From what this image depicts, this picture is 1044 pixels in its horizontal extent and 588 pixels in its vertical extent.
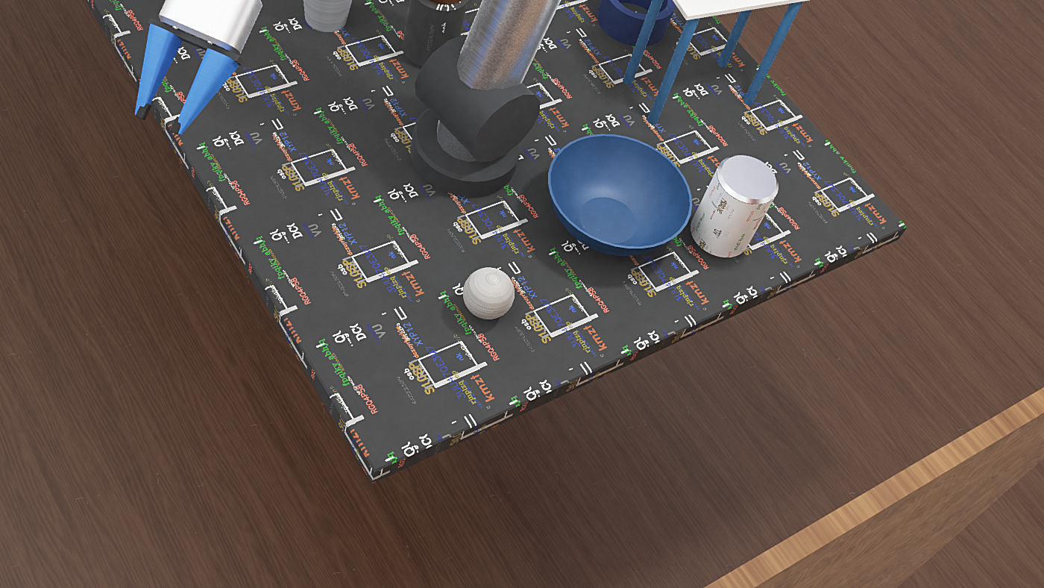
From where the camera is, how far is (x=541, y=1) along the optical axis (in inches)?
50.33

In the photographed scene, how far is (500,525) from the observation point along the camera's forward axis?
6.249ft

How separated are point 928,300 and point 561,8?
1.07 m

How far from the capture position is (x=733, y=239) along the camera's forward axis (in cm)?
144.4

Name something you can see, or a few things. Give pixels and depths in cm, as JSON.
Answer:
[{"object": "can", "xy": [734, 206], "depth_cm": 140.0}]

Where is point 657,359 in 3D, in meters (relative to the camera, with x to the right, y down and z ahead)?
(0.238, 0.115, 2.151)

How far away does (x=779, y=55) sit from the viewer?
2.70 meters

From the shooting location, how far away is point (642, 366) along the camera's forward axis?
84.06 inches

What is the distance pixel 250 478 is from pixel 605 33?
851 millimetres

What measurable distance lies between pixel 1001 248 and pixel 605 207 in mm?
1331

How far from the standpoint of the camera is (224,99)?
1.47 metres

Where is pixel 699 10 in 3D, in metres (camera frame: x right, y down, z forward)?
(0.209, -0.333, 1.438)

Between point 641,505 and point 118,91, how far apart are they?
3.987 feet

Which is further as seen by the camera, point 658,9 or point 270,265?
point 658,9

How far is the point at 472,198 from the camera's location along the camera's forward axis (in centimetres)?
145.3

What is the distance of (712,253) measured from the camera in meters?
1.47

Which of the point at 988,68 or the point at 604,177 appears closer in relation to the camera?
the point at 604,177

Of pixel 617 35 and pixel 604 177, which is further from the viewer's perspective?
pixel 617 35
